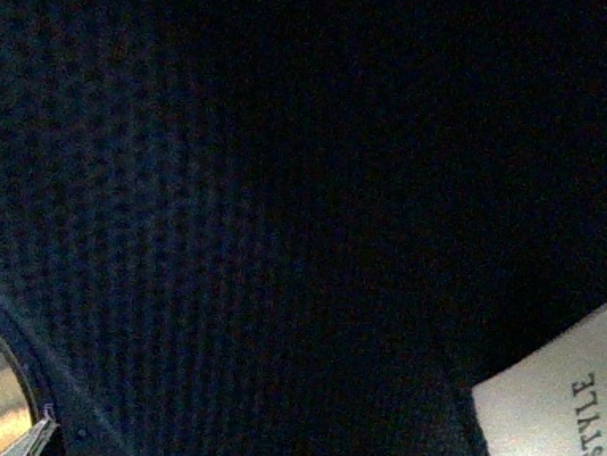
(1) Estimate the camera's range to the white tag.
Solution: 7.3 centimeters
(2) What vertical offset, in the gripper frame, lies between the white tag and the gripper's approach axis?
Solution: 2.2 centimeters up
(3) How far laterally do the gripper fingers have to travel to be aligned with the white tag?
Solution: 3.1 centimeters right
